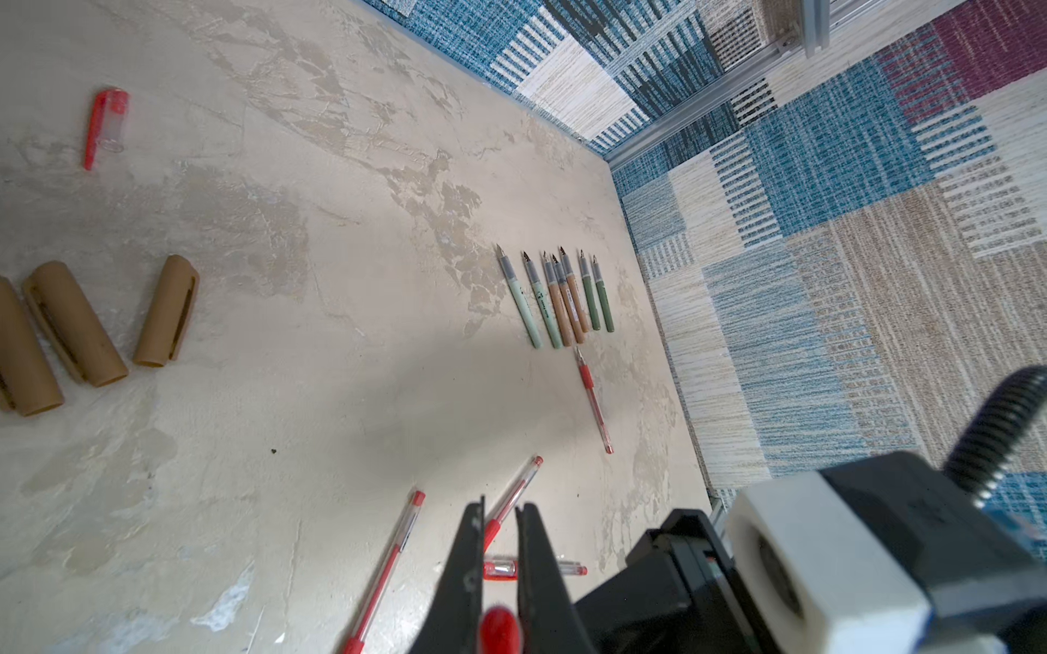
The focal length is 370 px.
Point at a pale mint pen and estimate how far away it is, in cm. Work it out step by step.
Location: (507, 266)
Edges: (499, 246), (538, 347)
Span in the image = sqrt((538 - 499)^2 + (347 - 246)^2) = 108 px
True span ≈ 12.4 cm
Distance from the camera = focal length * true span / span in the image = 370 * 12.4 / 108 = 42.5 cm
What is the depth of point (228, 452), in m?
0.207
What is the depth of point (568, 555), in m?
0.381
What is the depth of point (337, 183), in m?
0.307
